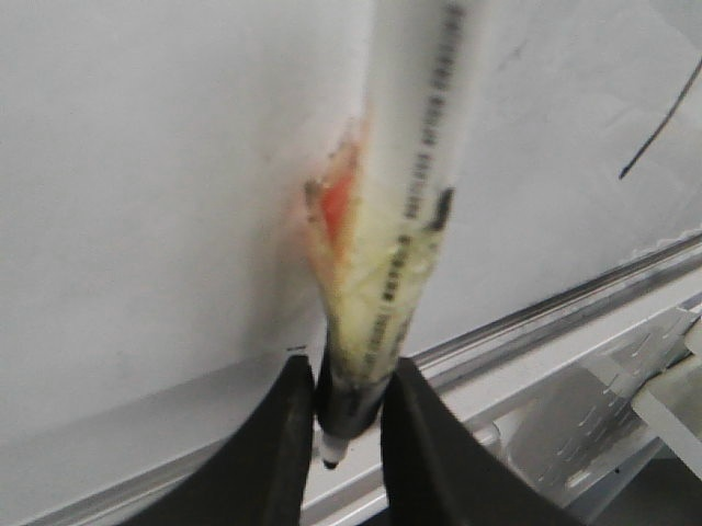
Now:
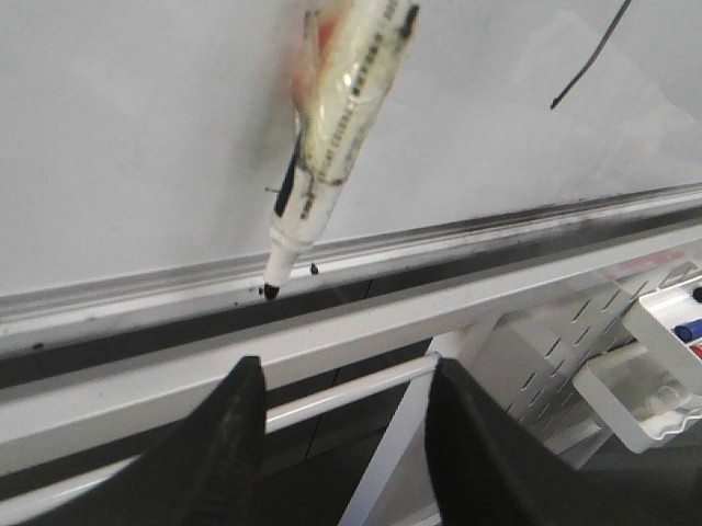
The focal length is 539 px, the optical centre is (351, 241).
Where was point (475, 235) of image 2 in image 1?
[534, 321]
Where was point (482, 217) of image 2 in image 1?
[539, 302]
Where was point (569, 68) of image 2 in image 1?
[641, 138]
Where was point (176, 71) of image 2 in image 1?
[152, 286]
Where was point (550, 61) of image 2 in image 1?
[619, 138]
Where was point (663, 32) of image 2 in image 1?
out of view
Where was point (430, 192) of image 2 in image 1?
[481, 300]
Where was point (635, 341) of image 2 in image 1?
[693, 355]
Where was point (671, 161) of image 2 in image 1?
out of view
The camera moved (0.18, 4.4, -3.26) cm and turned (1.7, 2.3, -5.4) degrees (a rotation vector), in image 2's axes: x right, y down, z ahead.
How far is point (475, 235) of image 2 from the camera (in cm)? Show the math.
Match in image 1: (534, 321)
Lens distortion: small
With the camera's turn undone = (534, 321) rotated by (-1.7, -2.3, 5.4) degrees = (502, 352)
Disparity in y = 352 - 235 = 117 px
Pixels from centre = 352 - 241 = 111 px
Depth = (focal length * move down - pixels from centre * move ahead) / disparity = (539 * 4.4 - 111 * (-3.26)) / 117 = (2371.6 - (-361.86)) / 117 = 2733.46 / 117 = 23.4 cm
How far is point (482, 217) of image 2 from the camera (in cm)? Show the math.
Match in image 1: (539, 302)
Lens distortion: small
With the camera's turn undone = (539, 302) rotated by (-1.7, -2.3, 5.4) degrees = (509, 334)
Disparity in y = 334 - 217 = 117 px
Pixels from centre = 334 - 241 = 93 px
Depth = (focal length * move down - pixels from centre * move ahead) / disparity = (539 * 4.4 - 93 * (-3.26)) / 117 = (2371.6 - (-303.18)) / 117 = 2674.78 / 117 = 22.9 cm
